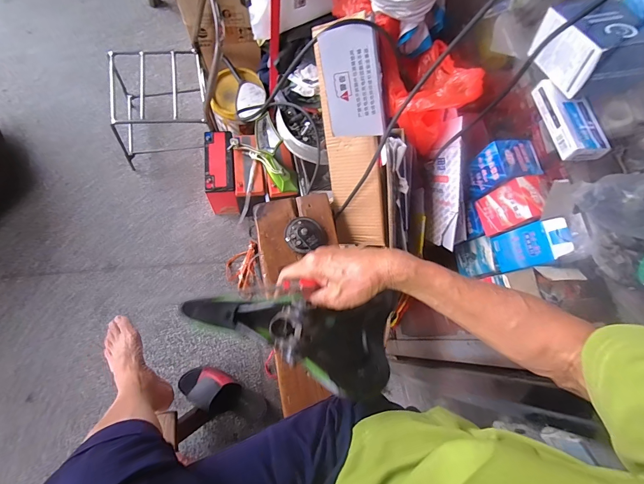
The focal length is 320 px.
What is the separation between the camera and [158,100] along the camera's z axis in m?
1.094

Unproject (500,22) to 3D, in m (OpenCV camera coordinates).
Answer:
(0.257, -0.319, 0.474)

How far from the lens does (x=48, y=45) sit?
1.128m

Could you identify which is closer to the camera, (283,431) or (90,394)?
(283,431)

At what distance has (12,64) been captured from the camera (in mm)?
1093

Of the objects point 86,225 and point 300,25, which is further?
point 86,225

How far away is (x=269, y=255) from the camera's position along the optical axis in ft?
1.866

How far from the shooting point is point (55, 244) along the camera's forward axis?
90.1 centimetres

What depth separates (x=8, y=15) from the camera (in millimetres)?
1174

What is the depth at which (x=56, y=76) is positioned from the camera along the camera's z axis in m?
1.090

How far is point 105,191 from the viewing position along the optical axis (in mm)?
959

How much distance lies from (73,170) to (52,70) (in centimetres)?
46.0

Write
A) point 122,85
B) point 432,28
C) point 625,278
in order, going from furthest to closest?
point 122,85 > point 432,28 > point 625,278

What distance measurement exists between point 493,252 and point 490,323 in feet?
0.801

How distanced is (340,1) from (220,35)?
272 mm

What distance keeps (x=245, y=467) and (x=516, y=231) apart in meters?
0.463

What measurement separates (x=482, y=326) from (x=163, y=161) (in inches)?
40.57

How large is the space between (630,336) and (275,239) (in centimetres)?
46.5

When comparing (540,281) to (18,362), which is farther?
(18,362)

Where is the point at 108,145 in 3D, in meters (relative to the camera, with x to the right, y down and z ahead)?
(-0.689, -0.310, 0.993)

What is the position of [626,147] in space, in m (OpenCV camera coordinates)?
(0.367, -0.114, 0.406)

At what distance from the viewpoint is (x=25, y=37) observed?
113.3cm

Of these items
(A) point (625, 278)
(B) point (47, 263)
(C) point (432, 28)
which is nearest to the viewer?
(A) point (625, 278)
